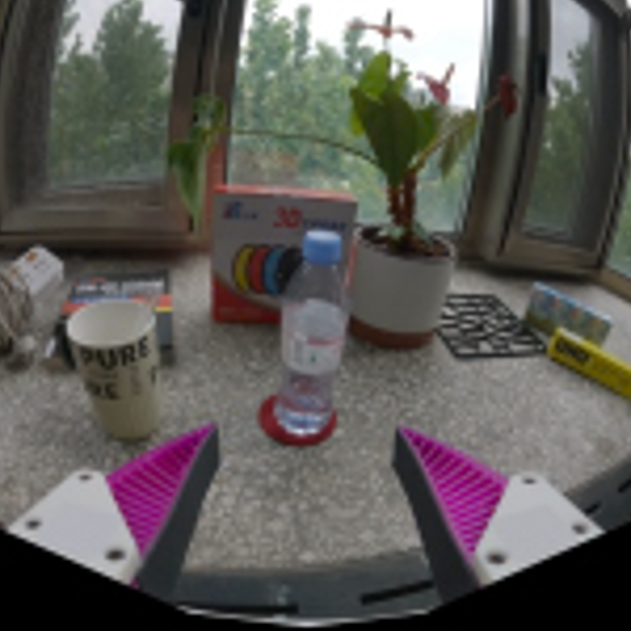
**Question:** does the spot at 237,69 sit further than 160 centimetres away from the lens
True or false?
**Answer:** False.

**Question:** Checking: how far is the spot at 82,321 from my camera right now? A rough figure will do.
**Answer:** 30 centimetres.

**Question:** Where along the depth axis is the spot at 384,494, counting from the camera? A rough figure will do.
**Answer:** 33 centimetres.

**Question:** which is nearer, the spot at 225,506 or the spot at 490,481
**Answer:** The spot at 490,481.

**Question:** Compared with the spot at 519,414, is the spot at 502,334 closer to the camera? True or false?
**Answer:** False.

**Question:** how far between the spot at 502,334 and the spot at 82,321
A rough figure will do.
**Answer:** 68 centimetres.

